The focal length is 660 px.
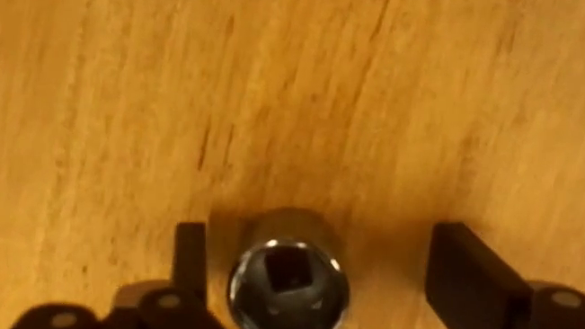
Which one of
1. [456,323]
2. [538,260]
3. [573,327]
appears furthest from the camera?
[538,260]

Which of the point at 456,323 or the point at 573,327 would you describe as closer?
the point at 573,327

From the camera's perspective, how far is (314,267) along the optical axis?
0.545ft

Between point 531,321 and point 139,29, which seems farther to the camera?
point 139,29

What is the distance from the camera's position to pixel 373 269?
178 millimetres

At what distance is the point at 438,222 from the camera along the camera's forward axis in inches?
6.77

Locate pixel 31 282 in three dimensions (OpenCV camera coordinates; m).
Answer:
(-0.075, 0.034, 0.181)

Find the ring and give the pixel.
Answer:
(290, 297)

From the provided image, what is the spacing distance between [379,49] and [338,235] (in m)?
0.048

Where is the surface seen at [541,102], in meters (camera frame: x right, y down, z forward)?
(0.060, -0.015, 0.170)

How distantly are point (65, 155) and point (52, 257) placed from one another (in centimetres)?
3.0

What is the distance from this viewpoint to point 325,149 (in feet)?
0.567

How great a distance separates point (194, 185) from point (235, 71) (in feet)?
0.106

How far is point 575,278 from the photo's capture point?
178 mm

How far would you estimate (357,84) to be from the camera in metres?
0.171

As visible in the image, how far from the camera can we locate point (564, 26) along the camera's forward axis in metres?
0.167

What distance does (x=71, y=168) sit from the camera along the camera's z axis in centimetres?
17.5

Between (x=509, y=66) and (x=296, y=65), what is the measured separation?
0.167 ft
